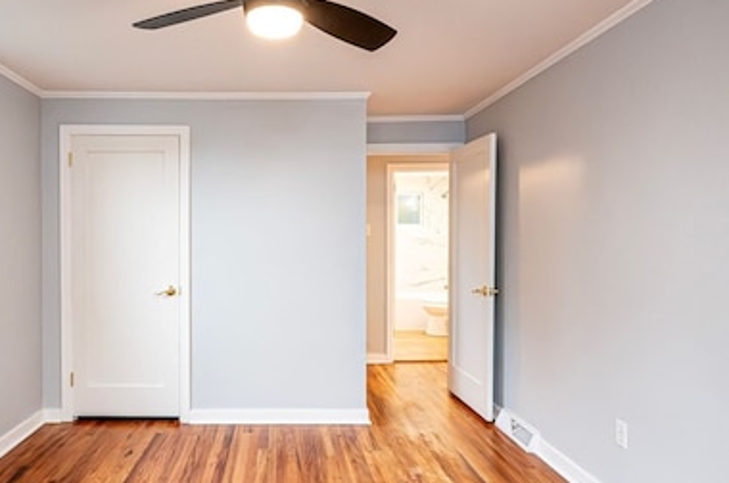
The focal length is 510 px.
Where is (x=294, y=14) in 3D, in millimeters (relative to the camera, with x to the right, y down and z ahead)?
(-242, -737, 1676)

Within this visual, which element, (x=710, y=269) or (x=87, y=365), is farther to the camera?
(x=87, y=365)

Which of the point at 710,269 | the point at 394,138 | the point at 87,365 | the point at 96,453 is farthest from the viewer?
the point at 394,138

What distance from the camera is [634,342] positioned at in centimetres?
258

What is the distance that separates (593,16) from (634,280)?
123 centimetres

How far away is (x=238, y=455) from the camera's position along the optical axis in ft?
9.63

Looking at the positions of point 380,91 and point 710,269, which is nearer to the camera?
point 710,269

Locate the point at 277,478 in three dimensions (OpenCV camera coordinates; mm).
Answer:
(-486, 1284, 2684)

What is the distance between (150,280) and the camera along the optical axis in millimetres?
3383

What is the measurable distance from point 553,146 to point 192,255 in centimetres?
236

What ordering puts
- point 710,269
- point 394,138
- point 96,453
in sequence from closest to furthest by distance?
point 710,269 → point 96,453 → point 394,138

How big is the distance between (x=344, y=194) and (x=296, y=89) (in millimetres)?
787

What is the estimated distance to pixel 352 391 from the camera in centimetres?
361

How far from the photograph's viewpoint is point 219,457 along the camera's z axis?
2888mm

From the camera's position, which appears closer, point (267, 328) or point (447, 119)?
point (267, 328)

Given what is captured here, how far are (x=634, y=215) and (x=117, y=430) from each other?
3218mm

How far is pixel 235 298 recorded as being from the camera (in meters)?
3.48

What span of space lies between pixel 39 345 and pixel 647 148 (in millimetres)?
3669

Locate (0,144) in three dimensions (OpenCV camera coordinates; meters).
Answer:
(-2.17, -0.58, 2.72)

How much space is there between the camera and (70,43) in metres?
2.47

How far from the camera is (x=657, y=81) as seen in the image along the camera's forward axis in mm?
2456

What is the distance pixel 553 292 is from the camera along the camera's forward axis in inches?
127

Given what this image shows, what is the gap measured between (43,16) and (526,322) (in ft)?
10.6
